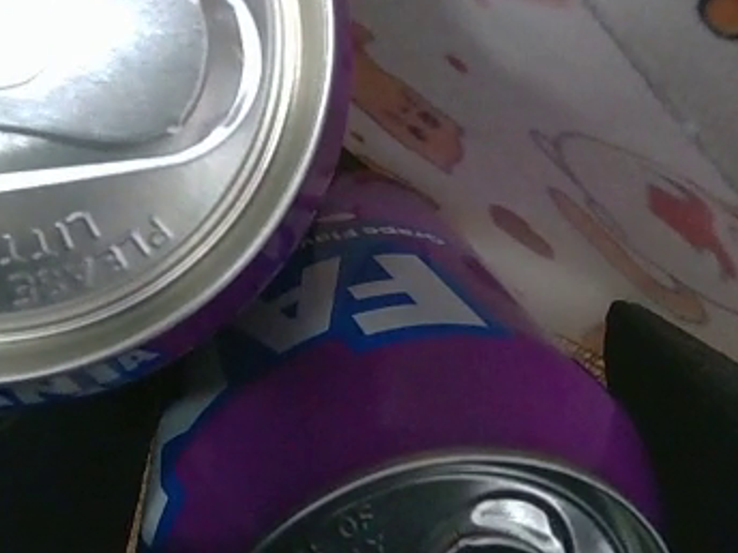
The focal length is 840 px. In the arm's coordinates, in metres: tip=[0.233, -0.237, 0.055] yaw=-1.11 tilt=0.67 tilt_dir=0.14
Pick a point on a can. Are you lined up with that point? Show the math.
Can: pixel (402, 509)
Where the gripper would land if lowered vertically: (403, 321)
Error right in the picture ≈ -0.017 m
Error up in the picture ≈ 0.007 m (measured parallel to the ground, though from here the point appears below the landing spot)
Picture right, in the arm's axes = (cos(yaw), sin(yaw)) = (cos(-1.11), sin(-1.11)) = (0.445, -0.896)
Picture up, in the arm's axes = (-sin(yaw), cos(yaw)) = (0.896, 0.445)
Move = error right × picture right + error up × picture up = -0.017 × (0.445, -0.896) + 0.007 × (0.896, 0.445) = (-0.001, 0.018) m
Target = tip + move = (0.233, -0.237) + (-0.001, 0.018) = (0.232, -0.219) m
Length of the move = √((-0.001)² + 0.018²) = 0.018 m
Lined up (within 0.02 m)? 0.018 < 0.02, so yes
